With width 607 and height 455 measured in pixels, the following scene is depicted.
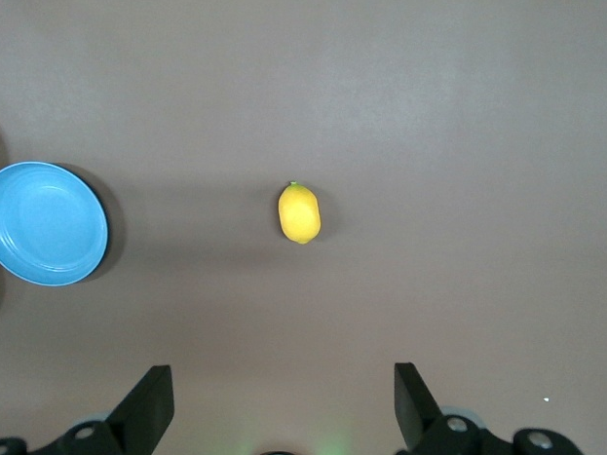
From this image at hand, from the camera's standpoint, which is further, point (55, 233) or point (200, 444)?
point (200, 444)

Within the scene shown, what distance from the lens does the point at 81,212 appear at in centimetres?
59.4

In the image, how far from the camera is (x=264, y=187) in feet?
1.93

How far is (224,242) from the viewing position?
24.08 inches

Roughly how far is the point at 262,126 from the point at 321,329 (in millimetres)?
347

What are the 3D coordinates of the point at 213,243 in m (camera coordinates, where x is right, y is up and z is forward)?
(-0.145, -0.025, 0.613)

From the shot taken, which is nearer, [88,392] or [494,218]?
[494,218]

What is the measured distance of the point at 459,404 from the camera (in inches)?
26.33

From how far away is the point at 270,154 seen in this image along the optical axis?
57.7 cm

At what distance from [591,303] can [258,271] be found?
560 millimetres

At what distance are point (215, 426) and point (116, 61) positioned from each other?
2.090ft

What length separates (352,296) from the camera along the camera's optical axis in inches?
24.67

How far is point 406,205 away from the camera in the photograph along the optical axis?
23.19 inches

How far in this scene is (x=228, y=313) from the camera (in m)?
0.64

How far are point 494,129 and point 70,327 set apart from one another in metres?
0.77

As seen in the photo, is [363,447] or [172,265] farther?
[363,447]

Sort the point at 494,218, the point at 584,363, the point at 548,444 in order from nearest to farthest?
1. the point at 548,444
2. the point at 494,218
3. the point at 584,363

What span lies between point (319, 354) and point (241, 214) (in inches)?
10.89

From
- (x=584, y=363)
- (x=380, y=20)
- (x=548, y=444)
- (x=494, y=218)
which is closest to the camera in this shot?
(x=548, y=444)

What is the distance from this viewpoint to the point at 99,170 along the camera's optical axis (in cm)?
59.0

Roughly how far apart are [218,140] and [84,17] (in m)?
0.25

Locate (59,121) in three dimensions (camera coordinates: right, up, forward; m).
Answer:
(-0.370, 0.161, 0.575)

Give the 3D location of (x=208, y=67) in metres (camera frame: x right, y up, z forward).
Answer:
(-0.139, 0.233, 0.552)
